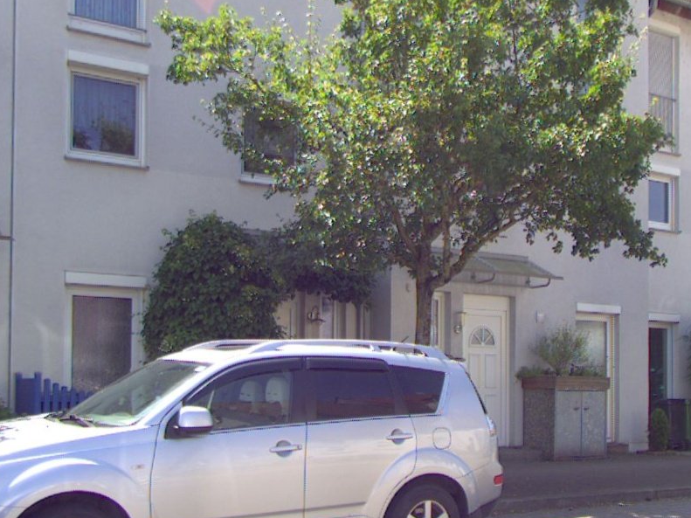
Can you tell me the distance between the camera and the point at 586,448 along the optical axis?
45.0ft

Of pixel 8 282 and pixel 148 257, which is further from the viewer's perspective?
pixel 148 257

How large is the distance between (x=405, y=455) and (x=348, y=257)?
10.3ft

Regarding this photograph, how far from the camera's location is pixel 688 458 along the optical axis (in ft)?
43.2

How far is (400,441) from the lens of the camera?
6284 millimetres

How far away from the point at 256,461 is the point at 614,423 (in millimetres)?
11014

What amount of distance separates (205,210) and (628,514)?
6.11 metres

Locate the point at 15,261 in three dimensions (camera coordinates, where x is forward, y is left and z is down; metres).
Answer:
(10.70, 4.12, 0.04)

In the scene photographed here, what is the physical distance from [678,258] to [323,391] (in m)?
12.6

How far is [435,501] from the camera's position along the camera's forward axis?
642 cm

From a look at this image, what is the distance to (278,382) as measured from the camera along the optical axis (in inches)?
248

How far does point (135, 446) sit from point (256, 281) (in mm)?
6718

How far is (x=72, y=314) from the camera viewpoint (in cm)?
1115

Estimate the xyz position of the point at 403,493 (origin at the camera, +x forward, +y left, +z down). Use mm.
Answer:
(6263, -431, 1678)

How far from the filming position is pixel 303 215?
8.41 meters

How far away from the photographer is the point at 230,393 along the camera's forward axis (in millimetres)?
7185

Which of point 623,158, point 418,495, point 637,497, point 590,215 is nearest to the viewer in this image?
point 418,495

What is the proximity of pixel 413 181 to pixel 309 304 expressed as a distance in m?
5.30

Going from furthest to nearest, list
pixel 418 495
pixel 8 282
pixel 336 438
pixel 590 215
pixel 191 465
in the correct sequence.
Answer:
pixel 8 282 > pixel 590 215 > pixel 418 495 > pixel 336 438 > pixel 191 465

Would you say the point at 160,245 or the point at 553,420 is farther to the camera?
the point at 553,420

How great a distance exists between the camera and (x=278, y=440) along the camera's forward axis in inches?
228

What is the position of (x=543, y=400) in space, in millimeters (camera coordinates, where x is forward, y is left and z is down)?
(13448, -3114, 2142)

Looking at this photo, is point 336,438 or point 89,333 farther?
point 89,333
